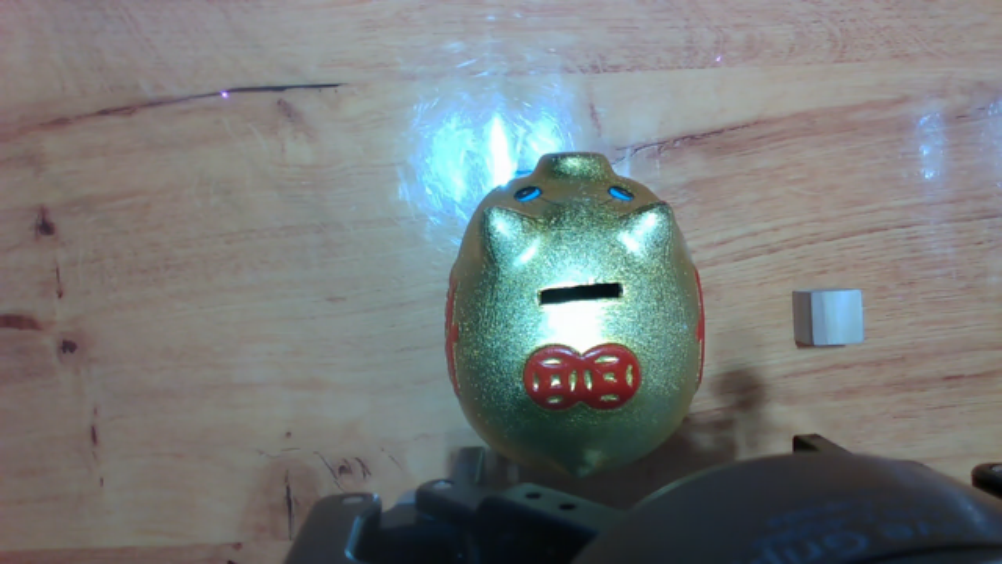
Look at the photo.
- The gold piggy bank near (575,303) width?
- Around 12.1 cm across.
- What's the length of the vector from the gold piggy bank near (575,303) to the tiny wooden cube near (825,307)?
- It's about 17.1 cm.
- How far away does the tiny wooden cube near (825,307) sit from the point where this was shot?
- 39.5 cm, roughly.
